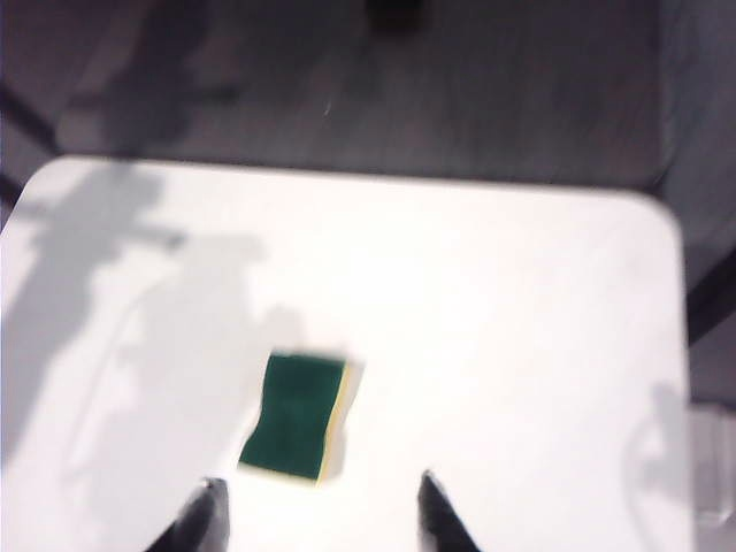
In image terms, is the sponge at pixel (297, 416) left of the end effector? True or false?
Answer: true
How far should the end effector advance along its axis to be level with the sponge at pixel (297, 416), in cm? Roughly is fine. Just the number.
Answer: 25
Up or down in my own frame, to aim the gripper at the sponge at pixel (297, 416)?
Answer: down
